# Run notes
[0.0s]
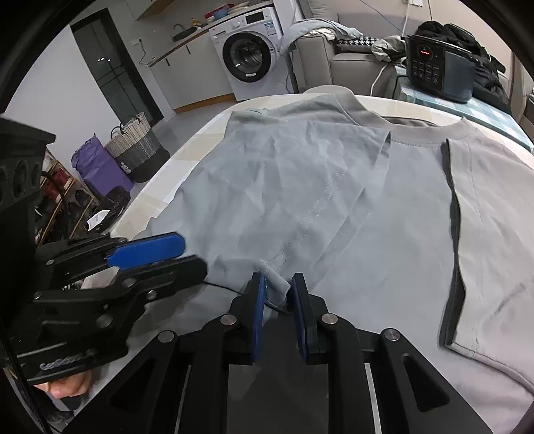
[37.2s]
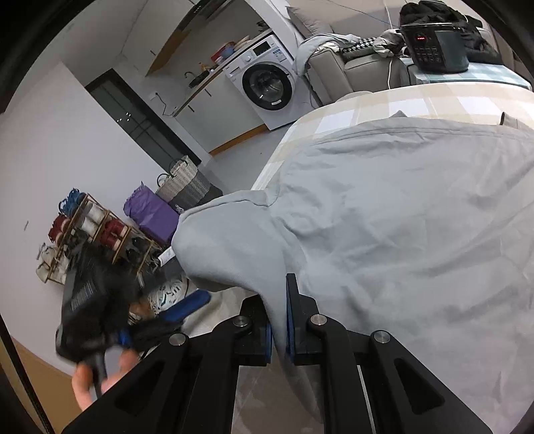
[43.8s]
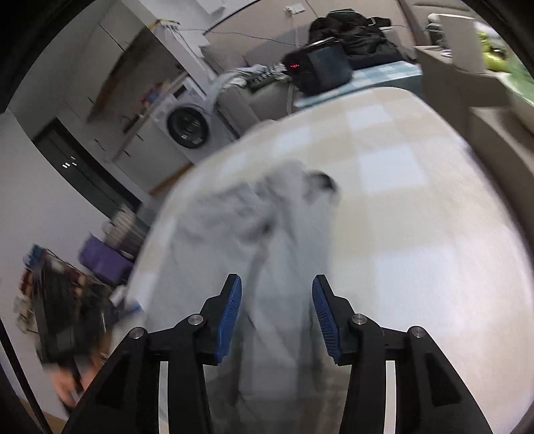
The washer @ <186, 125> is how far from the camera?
1732 mm
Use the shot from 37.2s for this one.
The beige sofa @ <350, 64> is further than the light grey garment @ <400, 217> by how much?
880 mm
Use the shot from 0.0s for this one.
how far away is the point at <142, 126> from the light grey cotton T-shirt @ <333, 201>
1540 mm
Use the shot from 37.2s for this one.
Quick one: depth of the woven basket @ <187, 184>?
1420 mm
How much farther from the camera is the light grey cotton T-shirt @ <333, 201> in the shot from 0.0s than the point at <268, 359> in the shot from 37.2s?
78 mm
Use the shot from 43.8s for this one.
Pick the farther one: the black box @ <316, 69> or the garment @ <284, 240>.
The black box
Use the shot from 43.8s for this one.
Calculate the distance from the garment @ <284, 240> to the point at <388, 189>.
122 mm
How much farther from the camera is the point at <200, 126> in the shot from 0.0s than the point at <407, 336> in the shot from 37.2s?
1594 mm
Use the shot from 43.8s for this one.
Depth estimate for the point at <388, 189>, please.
189 mm
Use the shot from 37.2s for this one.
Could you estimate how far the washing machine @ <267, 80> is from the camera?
1530 mm
